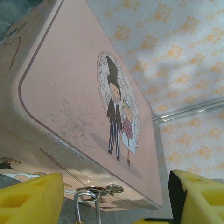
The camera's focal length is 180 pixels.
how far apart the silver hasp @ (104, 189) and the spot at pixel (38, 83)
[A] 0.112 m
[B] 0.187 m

[A]

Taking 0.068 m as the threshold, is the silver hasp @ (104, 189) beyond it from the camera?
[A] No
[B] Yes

[B]

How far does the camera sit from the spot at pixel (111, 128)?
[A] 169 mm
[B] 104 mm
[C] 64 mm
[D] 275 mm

[A]

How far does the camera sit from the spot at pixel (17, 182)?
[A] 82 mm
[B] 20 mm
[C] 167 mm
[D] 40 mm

[C]

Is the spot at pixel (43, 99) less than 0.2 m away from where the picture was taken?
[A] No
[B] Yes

[B]

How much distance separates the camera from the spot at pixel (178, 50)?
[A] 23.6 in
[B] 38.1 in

[A]

